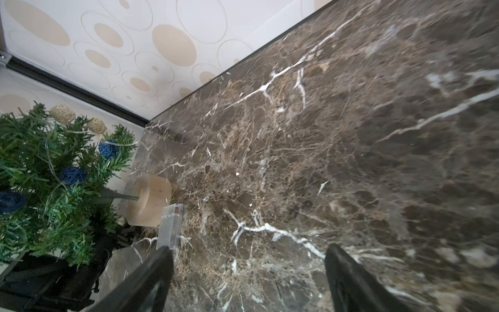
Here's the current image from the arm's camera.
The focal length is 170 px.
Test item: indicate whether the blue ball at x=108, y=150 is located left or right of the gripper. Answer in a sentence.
To center on the blue ball at x=108, y=150, the arm must translate left.

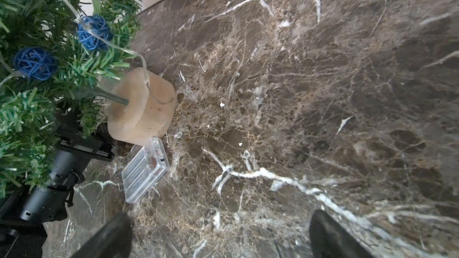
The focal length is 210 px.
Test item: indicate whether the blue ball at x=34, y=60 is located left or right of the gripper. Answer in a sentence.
To center on the blue ball at x=34, y=60, the arm must translate left.

